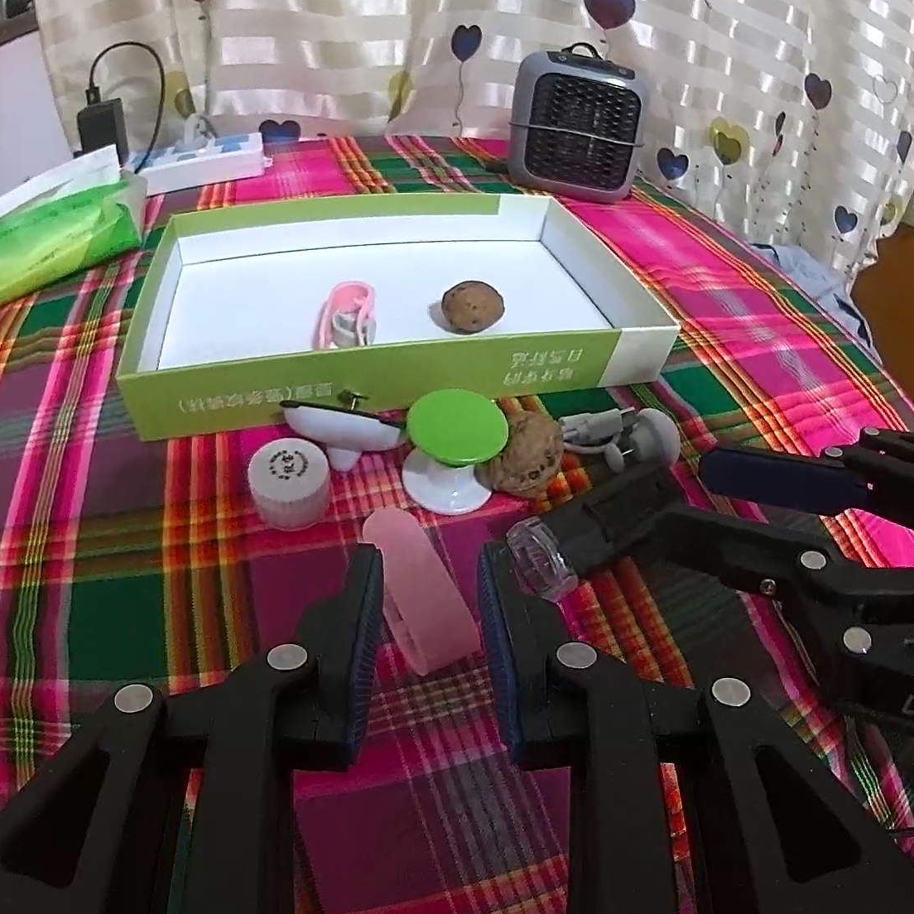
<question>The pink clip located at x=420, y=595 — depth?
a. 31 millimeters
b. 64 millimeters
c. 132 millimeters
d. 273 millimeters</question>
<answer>c</answer>
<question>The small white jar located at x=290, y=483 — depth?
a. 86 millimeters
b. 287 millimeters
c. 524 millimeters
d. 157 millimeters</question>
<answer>d</answer>
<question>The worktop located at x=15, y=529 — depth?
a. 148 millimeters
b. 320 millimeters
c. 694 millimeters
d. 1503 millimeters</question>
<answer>a</answer>
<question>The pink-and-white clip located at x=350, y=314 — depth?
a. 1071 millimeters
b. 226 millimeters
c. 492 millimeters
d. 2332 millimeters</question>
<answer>b</answer>
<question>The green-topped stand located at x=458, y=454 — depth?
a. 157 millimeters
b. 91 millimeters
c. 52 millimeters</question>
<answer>a</answer>
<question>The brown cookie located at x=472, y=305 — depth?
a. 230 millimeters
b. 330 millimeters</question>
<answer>a</answer>
